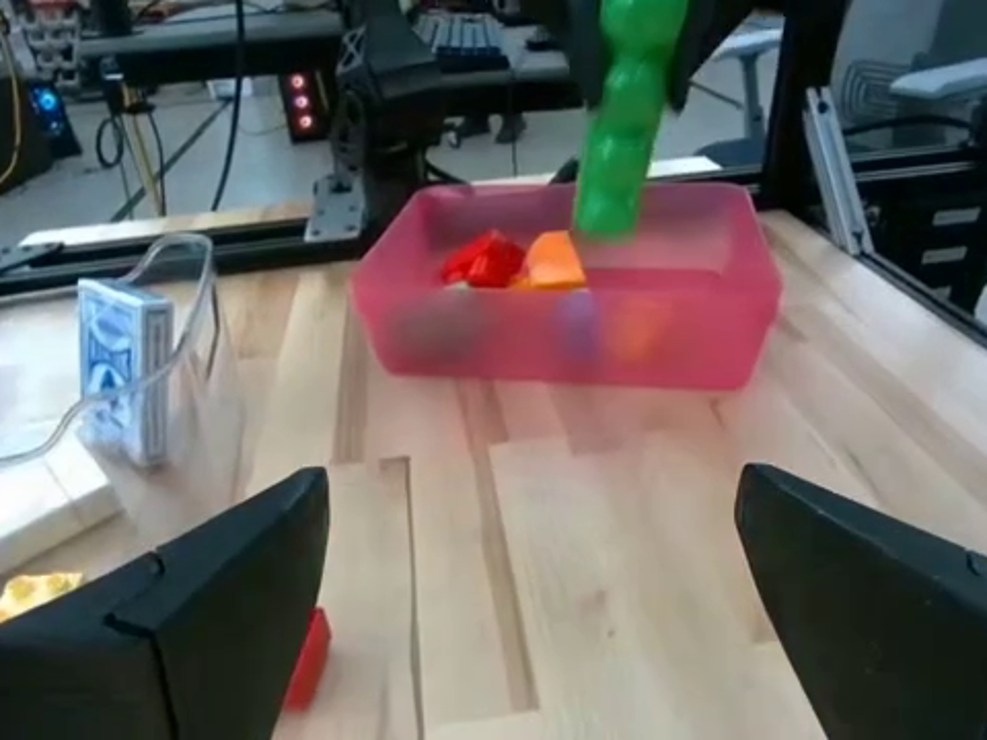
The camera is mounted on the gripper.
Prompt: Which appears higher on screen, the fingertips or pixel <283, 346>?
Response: Pixel <283, 346>

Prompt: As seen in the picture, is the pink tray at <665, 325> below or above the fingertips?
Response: Above

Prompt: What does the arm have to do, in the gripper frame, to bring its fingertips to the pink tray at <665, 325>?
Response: Right: 0.095 m, down: 0.046 m, forward: 0.266 m

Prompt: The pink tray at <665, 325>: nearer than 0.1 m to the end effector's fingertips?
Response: Nope

